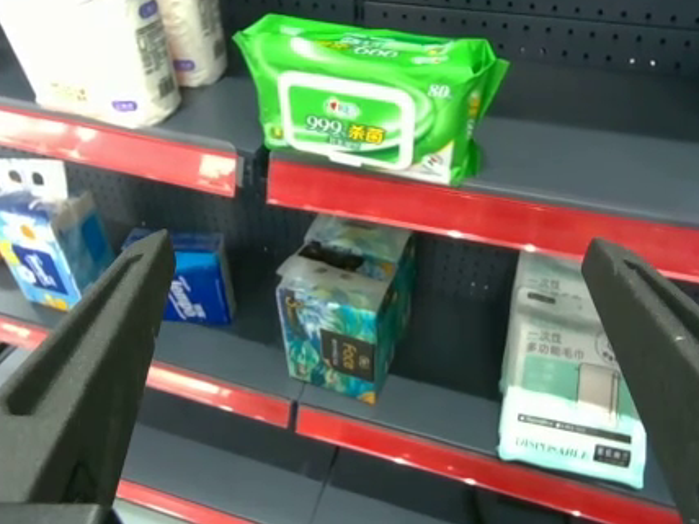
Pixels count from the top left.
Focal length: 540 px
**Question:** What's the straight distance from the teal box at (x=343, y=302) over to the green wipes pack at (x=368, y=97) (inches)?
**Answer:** 12.7 inches

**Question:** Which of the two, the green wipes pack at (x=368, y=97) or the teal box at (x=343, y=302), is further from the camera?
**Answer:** The teal box

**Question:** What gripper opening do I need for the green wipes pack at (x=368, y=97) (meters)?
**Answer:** 0.115 meters

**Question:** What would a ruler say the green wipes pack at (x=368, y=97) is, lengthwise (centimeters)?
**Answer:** 20.1 centimeters

